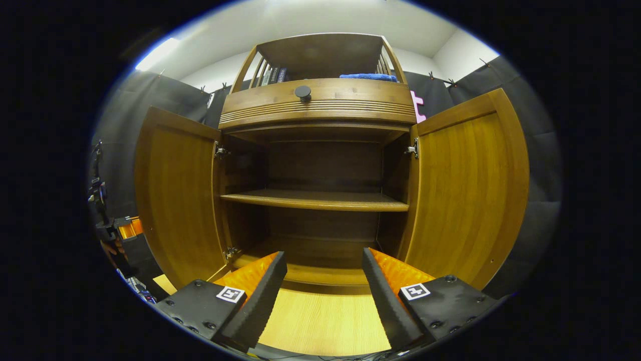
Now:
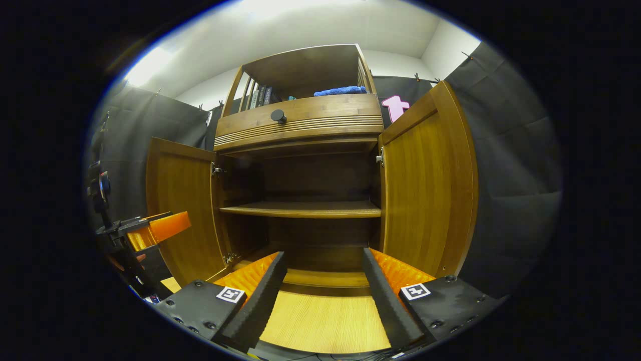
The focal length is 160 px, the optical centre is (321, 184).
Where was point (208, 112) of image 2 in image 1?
[210, 94]
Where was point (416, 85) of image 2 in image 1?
[431, 83]
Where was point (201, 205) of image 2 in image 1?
[199, 191]
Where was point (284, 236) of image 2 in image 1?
[288, 229]
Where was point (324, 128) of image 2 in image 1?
[354, 110]
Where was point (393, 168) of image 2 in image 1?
[432, 161]
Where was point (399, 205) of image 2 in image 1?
[437, 199]
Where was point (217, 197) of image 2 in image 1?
[218, 182]
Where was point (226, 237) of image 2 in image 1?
[226, 230]
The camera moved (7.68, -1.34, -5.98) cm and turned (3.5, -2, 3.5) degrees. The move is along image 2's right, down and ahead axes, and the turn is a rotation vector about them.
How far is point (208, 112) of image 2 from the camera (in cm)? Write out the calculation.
In image 1: (210, 94)
Lens distortion: too large to triangulate
Depth by eye ~ 128.8 cm
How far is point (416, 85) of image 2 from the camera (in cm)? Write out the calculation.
In image 1: (431, 83)
Lens distortion: too large to triangulate
Depth by eye ~ 92.1 cm
